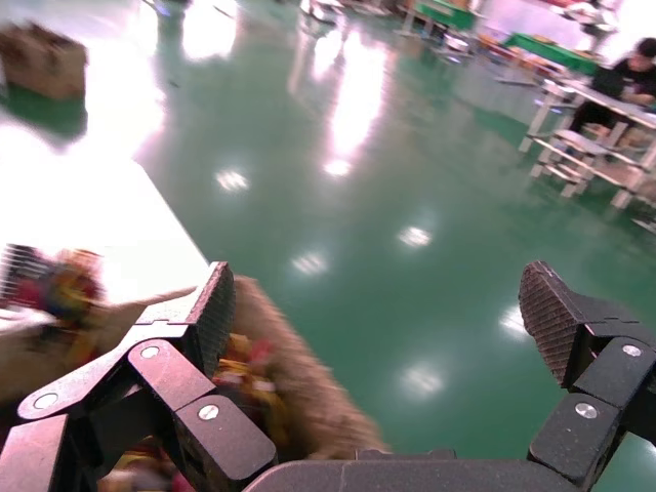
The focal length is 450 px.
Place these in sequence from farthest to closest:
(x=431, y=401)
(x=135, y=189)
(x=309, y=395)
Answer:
(x=431, y=401)
(x=135, y=189)
(x=309, y=395)

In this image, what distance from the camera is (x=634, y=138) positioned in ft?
11.660

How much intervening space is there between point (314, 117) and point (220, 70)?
96.6 centimetres

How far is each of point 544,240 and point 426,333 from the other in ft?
4.510

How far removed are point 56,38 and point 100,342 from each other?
296.7cm

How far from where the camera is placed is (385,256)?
2.196 meters

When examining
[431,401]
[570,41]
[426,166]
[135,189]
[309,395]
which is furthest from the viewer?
[570,41]

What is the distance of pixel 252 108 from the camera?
3.276 metres

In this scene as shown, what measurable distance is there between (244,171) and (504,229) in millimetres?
1604

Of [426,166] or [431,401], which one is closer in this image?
[431,401]

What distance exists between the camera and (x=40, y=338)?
31.7 centimetres

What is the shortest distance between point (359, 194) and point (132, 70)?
1.975m

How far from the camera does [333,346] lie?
1653mm

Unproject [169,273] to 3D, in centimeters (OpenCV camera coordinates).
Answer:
(-27.4, 4.7, 78.4)

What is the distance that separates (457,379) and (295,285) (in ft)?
2.439

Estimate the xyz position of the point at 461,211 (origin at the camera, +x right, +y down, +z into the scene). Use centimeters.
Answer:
(83.8, -21.4, 276.9)

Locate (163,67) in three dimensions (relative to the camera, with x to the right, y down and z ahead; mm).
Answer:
(-1257, -1370, 3473)

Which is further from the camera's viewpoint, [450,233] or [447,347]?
[450,233]

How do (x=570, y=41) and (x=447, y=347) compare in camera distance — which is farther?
(x=570, y=41)

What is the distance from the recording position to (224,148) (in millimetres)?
2704

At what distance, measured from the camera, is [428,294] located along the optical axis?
203.7 centimetres

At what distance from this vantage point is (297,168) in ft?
8.925

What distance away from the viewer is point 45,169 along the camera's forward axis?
0.928m
